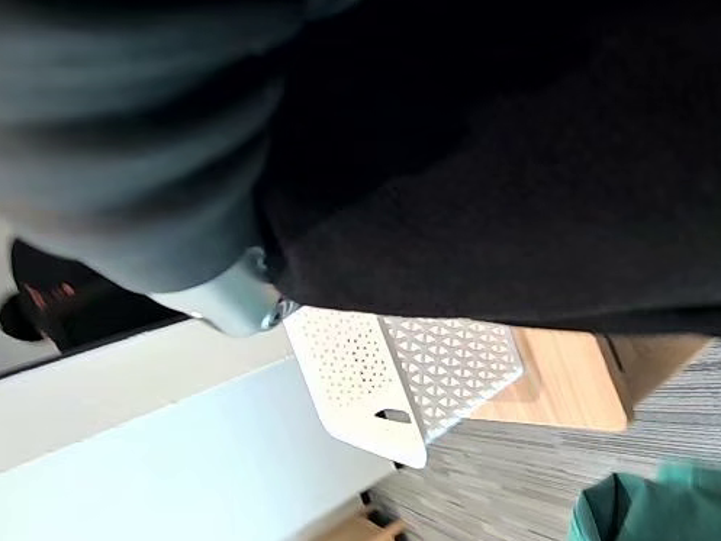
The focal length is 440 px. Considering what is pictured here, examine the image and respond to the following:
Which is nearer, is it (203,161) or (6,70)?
(6,70)

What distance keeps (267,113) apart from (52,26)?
34 mm

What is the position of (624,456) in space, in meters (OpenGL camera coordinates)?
(0.715, -0.503, -1.116)

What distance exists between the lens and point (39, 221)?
0.09 m

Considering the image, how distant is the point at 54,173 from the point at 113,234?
1.8cm

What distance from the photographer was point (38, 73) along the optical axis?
0.06 metres

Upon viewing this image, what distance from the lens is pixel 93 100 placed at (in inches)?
2.56

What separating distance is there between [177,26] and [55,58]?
0.051ft

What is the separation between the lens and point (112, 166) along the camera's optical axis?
0.252 feet

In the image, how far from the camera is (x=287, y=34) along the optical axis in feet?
0.22

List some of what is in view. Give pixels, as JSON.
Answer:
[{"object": "black cloth", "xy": [560, 151]}]

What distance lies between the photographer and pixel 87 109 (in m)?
0.07

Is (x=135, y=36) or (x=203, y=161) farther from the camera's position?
(x=203, y=161)

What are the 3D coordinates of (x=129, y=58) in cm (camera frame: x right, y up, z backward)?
(-3.0, 2.7, -6.0)

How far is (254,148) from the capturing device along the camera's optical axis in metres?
0.09

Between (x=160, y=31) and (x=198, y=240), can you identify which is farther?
(x=198, y=240)

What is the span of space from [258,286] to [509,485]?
1.69 meters

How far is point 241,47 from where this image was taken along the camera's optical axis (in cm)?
6.5
